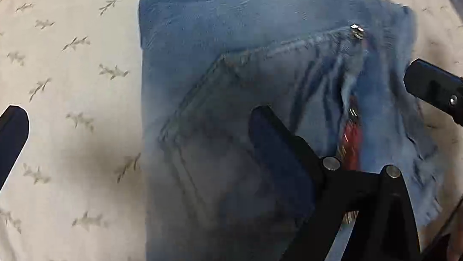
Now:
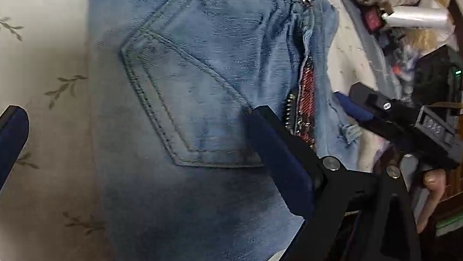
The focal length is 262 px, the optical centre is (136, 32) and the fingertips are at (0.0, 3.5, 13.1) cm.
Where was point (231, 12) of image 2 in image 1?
[264, 76]
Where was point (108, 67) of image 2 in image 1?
[152, 152]
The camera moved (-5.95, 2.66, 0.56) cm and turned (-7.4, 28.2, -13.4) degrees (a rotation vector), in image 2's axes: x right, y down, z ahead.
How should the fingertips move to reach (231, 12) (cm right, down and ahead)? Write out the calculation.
Match in image 1: (264, 76)
Lens distortion: large, but it has little effect on this depth
With the camera's turn undone = (264, 76) rotated by (7.4, -28.2, 13.4) degrees = (118, 50)
Disparity in x = 118 - 231 = -113 px
Pixels from centre = 118 - 136 = -18 px
Depth = (focal length × move right - pixels from centre × move ahead) / disparity = (262 × (-5.95) - (-18) × 0.56) / (-113) = (-1558.9 - (-10.08)) / (-113) = -1548.82 / (-113) = 13.7 cm
Right of the camera ≈ 5.2 cm
Down from the camera ≈ -1.1 cm
From the fingertips = (right, down, depth) - fingertips = (5.2, -1.1, 13.7) - (0.0, 3.5, 13.1) = (5.2, -4.6, 0.6) cm
Between the fingers? no
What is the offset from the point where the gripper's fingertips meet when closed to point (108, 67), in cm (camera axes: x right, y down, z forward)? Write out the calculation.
Match in image 1: (152, 152)
Lens distortion: large, but it has little effect on this depth
With the camera's turn undone = (152, 152) rotated by (7.4, -28.2, 13.4) degrees = (-9, 109)
Disparity in x = -9 - 108 = -117 px
Pixels from centre = -9 - 136 = -145 px
Depth = (focal length × move right - pixels from centre × move ahead) / disparity = (262 × (-5.95) - (-145) × 0.56) / (-117) = (-1558.9 - (-81.2)) / (-117) = -1477.7 / (-117) = 12.6 cm
Right of the camera = (x - centre x) × depth / focal length = (108 - 136) × 12.6 / 262 = -1.3 cm
Down from the camera = (y - centre y) × depth / focal length = (67 - 32) × 12.6 / 262 = 1.7 cm
From the fingertips = (right, down, depth) - fingertips = (-1.3, 1.7, 12.6) - (0.0, 3.5, 13.1) = (-1.3, -1.8, -0.5) cm
Between the fingers? no
